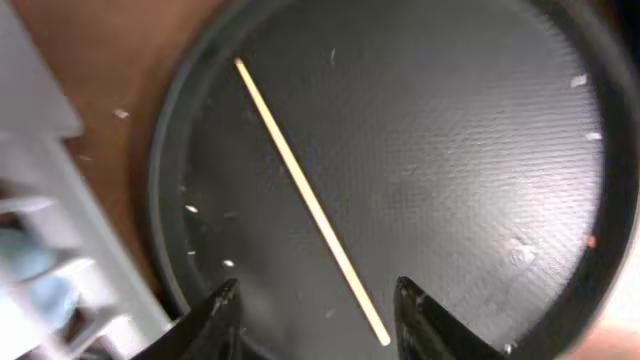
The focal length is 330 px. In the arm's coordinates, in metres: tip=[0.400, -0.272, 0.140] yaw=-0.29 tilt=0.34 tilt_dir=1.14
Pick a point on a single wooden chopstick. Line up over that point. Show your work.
Single wooden chopstick: pixel (311, 201)
Where the gripper would land: (309, 201)
Error right in the picture ~ 0.002 m
Error up in the picture ~ 0.000 m
Picture right, in the arm's axes = (cos(yaw), sin(yaw)) = (cos(-0.29), sin(-0.29)) = (0.958, -0.286)
Picture up, in the arm's axes = (-sin(yaw), cos(yaw)) = (0.286, 0.958)
Move = error right * picture right + error up * picture up = 0.002 * (0.958, -0.286) + 0.000 * (0.286, 0.958) = (0.002, -0.001) m
Target = tip + move = (0.400, -0.272) + (0.002, -0.001) = (0.402, -0.273) m
Length of the move = sqrt(0.002**2 + (-0.001)**2) = 0.002 m
Lined up already (within 0.02 m)? 0.002 < 0.02, so yes
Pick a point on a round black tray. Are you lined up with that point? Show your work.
Round black tray: pixel (480, 150)
Where the gripper would land: (309, 201)
Error right in the picture ~ 0.130 m
Error up in the picture ~ 0.039 m
Picture right, in the arm's axes = (cos(yaw), sin(yaw)) = (cos(-0.29), sin(-0.29)) = (0.958, -0.286)
Picture up, in the arm's axes = (-sin(yaw), cos(yaw)) = (0.286, 0.958)
Move = error right * picture right + error up * picture up = 0.130 * (0.958, -0.286) + 0.039 * (0.286, 0.958) = (0.136, 0.000) m
Target = tip + move = (0.400, -0.272) + (0.136, 0.000) = (0.536, -0.272) m
Length of the move = sqrt(0.136**2 + 0.000**2) = 0.136 m
Lined up (within 0.02 m)? 0.136 >= 0.02, so no
